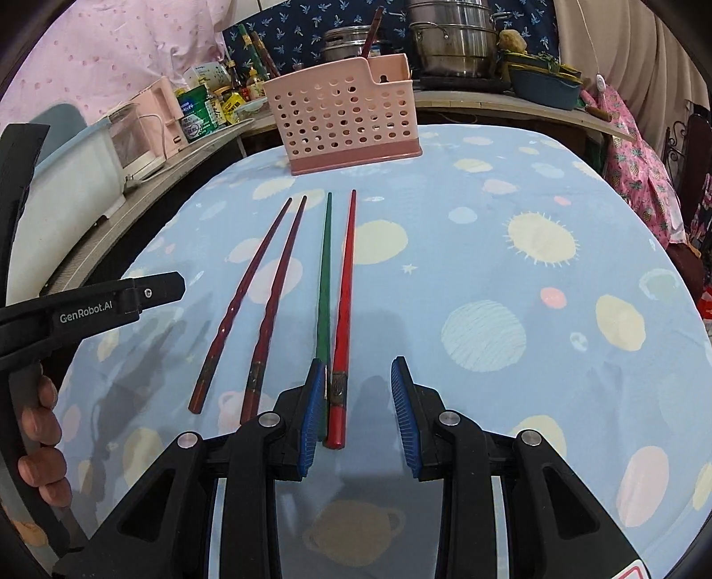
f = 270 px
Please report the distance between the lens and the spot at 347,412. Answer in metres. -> roughly 0.130m
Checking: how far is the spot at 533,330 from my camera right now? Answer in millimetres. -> roughly 135mm
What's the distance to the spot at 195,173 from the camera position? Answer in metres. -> roughly 0.452m
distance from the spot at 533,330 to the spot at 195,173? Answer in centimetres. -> roughly 60.4cm
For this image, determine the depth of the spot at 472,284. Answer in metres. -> roughly 0.167m
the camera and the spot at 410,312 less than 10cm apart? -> no
